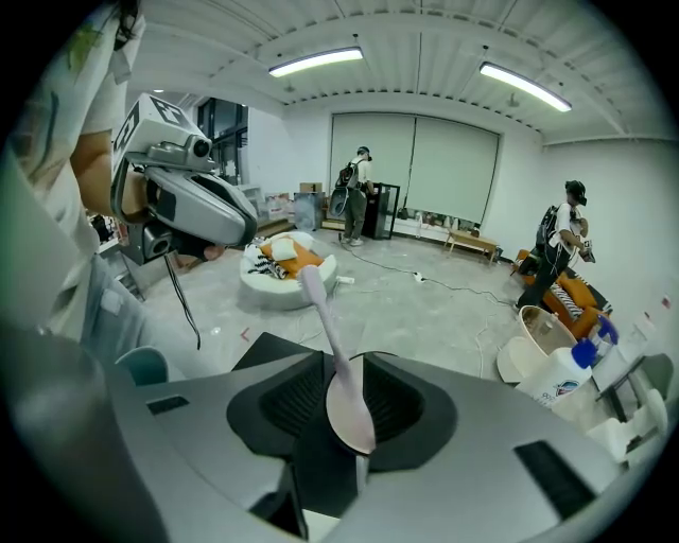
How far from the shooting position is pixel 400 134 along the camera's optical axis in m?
2.605

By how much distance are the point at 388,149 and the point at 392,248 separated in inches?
87.82

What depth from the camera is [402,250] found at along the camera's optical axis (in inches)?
108.72

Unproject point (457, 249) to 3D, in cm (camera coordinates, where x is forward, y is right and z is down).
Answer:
(308.3, 253.8, -56.8)

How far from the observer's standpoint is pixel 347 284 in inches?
70.33

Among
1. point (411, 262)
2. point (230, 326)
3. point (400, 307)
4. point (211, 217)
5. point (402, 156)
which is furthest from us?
point (402, 156)

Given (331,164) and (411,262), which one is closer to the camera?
(411,262)

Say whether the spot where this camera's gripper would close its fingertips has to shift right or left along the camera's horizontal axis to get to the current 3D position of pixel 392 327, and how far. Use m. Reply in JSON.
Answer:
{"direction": "right", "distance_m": 0.417}

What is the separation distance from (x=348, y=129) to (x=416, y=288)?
12.002ft

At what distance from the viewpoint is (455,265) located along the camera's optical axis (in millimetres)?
2383

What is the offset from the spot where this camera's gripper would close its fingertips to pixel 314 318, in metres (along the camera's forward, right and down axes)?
(1.229, -0.239, 0.320)

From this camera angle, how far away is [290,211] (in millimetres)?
3693

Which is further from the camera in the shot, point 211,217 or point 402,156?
point 402,156

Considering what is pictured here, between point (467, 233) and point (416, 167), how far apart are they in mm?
1750

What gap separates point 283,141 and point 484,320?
17.020 feet

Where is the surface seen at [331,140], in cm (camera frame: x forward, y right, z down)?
(306.0, -27.0, -313.3)

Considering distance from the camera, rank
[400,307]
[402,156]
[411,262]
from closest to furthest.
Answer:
[400,307], [411,262], [402,156]

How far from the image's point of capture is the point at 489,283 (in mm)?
1940

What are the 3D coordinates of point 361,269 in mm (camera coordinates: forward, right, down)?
(2090, 238, -71)

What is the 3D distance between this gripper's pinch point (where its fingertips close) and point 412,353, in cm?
120.6

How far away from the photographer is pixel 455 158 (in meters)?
2.476

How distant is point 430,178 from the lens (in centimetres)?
288.0

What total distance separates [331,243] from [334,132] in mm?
2711

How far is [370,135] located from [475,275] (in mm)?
3464

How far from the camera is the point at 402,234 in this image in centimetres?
350.6

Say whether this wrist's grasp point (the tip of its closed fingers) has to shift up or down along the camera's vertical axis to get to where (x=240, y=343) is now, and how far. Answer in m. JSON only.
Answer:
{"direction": "down", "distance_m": 0.473}

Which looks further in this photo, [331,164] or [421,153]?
[331,164]
